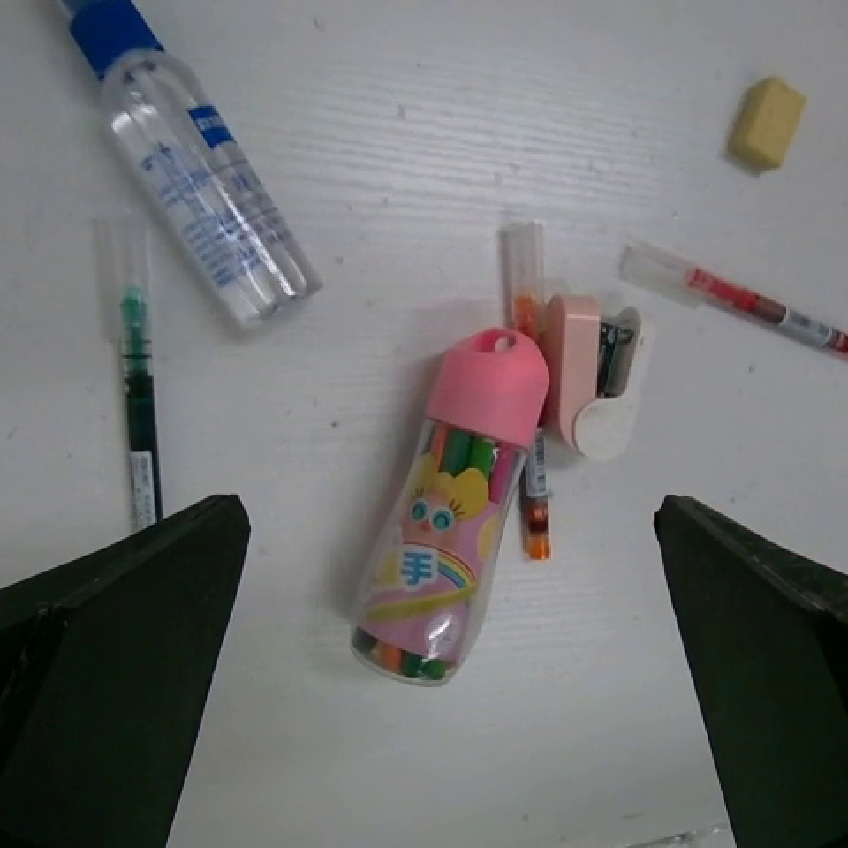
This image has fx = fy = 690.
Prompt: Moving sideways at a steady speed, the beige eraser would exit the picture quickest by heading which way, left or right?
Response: right

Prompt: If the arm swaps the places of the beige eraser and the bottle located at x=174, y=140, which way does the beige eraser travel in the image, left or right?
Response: left

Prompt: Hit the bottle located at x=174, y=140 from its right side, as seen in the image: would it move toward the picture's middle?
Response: no

